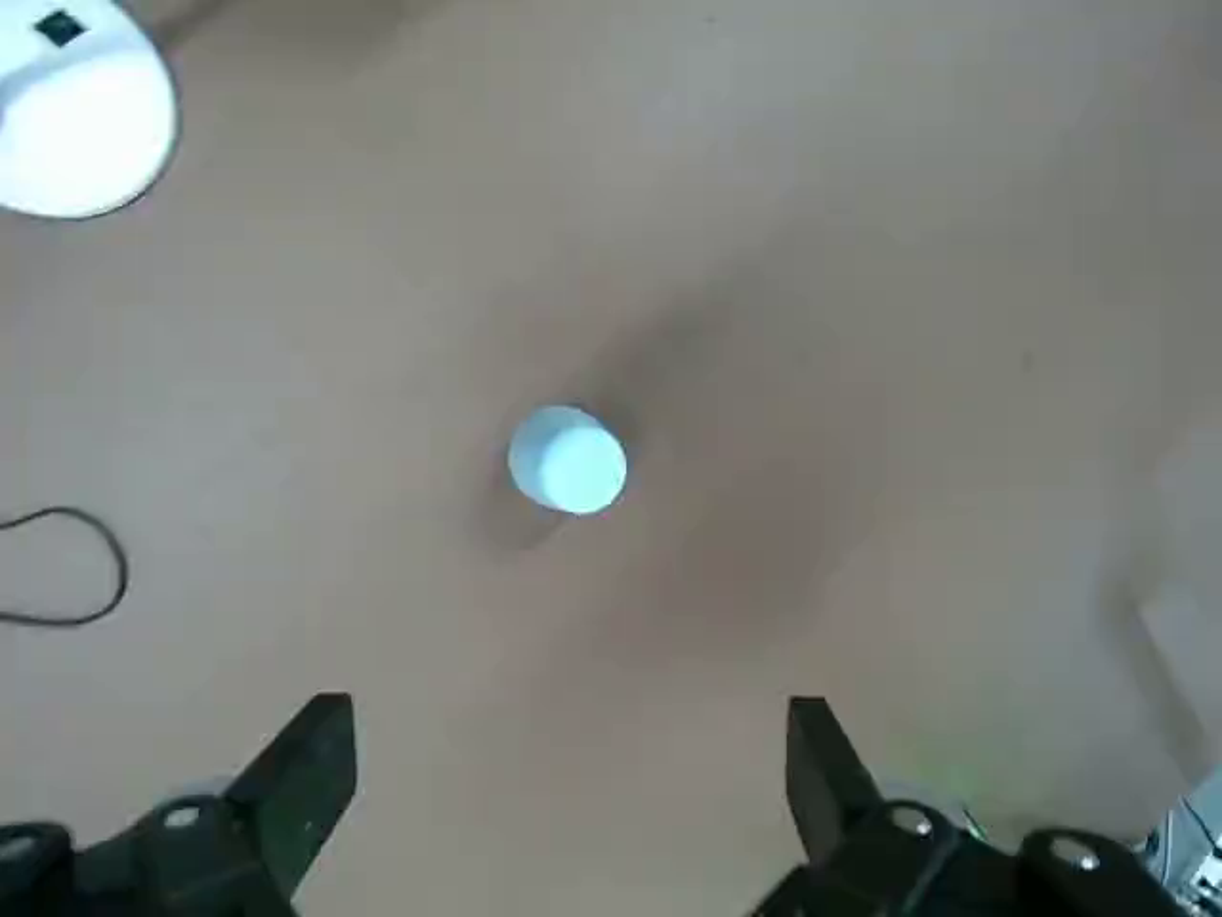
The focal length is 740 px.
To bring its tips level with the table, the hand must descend 39.7 cm.
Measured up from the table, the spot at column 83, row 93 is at 1.6 cm.
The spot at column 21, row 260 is 0.0 cm above the table.
